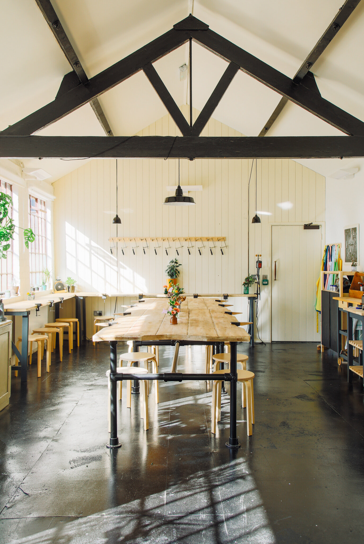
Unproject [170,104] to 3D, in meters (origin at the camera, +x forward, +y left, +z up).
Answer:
(4.56, 0.14, 2.00)

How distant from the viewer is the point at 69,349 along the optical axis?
679 cm

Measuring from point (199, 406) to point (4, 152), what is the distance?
3.59m

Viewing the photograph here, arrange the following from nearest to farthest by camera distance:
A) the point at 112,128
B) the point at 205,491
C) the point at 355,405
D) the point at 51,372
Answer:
the point at 205,491, the point at 355,405, the point at 51,372, the point at 112,128

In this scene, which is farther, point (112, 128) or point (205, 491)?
point (112, 128)

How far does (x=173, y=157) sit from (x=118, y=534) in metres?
3.72

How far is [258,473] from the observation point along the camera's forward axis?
9.27 ft

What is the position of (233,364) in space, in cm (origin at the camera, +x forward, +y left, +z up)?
(334, -45, -81)

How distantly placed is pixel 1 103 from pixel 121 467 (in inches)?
164

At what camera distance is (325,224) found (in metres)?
7.59

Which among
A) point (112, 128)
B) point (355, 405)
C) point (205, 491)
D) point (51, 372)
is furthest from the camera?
point (112, 128)

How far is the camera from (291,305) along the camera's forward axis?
7.74m

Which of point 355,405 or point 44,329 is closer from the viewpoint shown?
point 355,405

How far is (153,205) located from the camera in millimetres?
7844

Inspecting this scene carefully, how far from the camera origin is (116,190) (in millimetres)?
7855

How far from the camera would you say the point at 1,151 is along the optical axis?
4.36 metres

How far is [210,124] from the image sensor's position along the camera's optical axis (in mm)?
7828

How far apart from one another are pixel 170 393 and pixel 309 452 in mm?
1885

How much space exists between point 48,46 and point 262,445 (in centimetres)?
457

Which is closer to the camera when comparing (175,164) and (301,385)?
(301,385)

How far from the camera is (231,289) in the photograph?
779 centimetres

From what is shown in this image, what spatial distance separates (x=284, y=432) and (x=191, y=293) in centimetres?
440

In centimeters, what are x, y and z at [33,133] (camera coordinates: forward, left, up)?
(440, 170, 159)
